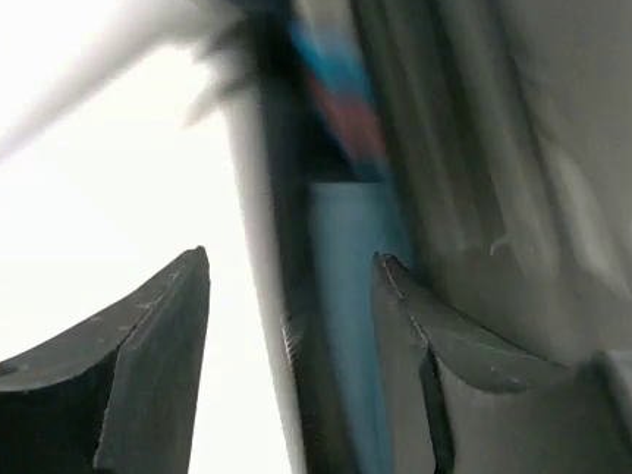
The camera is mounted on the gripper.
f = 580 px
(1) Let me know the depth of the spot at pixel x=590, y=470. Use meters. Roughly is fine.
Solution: about 0.04 m
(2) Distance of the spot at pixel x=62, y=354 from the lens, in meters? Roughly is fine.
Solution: about 0.08 m
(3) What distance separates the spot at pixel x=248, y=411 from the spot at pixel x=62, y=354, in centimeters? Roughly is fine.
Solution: about 21 cm
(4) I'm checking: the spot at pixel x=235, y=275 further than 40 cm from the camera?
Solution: nope
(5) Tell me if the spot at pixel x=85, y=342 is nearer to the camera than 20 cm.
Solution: yep
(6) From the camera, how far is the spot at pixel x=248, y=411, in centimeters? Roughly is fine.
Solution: about 28 cm
